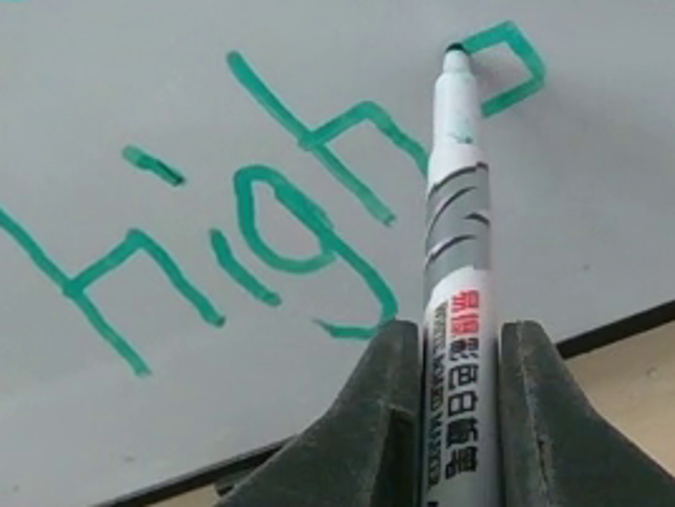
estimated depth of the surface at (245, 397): 256 mm
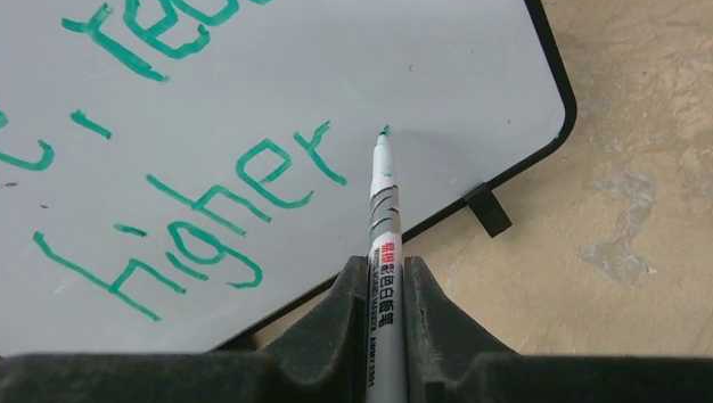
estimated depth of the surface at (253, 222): 226 mm
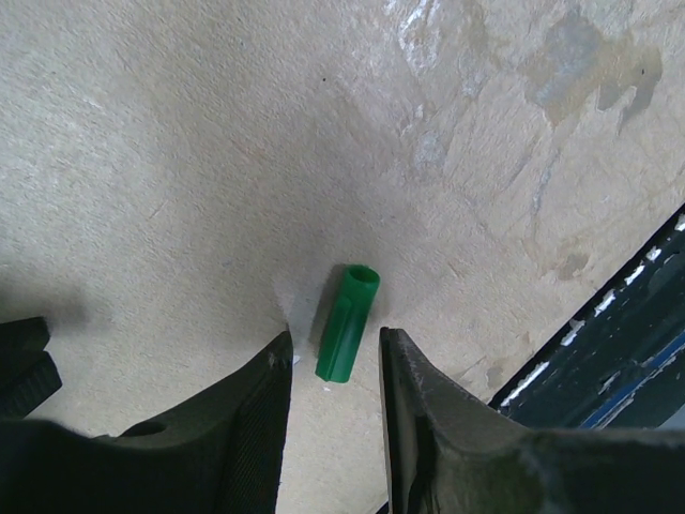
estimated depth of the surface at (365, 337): 160 mm
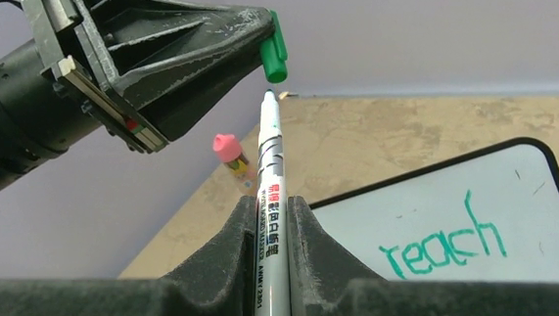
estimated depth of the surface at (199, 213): 809 mm
